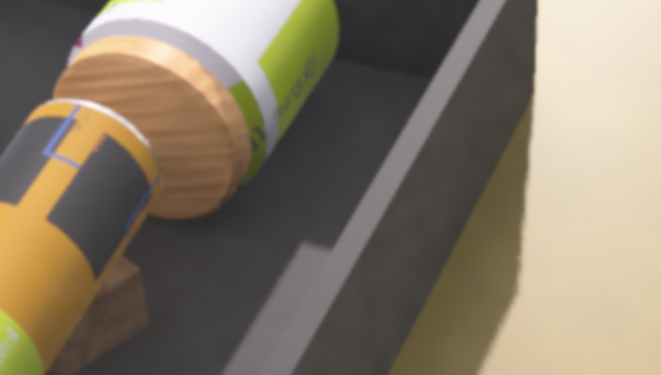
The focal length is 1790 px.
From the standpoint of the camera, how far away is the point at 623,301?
658 millimetres

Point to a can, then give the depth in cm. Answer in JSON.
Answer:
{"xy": [2, 291], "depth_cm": 56.8}

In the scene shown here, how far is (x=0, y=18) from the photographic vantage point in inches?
32.02

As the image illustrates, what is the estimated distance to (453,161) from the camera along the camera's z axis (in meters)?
0.657

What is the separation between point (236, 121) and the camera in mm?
658

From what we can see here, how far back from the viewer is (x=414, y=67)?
2.501 ft

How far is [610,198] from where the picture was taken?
27.66 inches
